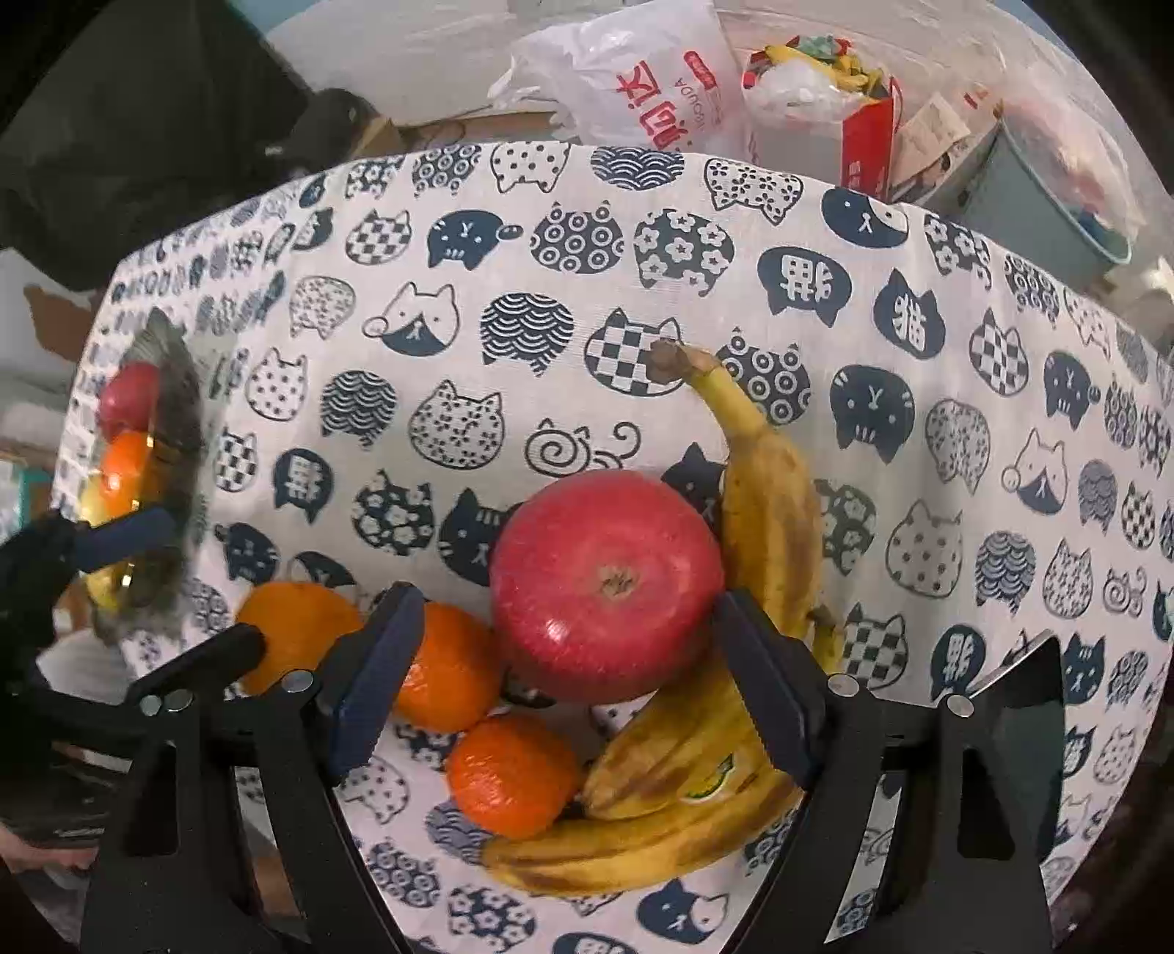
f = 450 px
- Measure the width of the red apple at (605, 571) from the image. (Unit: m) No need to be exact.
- 0.06 meters
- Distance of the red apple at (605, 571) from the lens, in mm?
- 107 millimeters
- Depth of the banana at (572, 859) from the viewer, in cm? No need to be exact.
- 11 centimeters
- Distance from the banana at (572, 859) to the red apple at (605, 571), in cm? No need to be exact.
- 11 centimeters
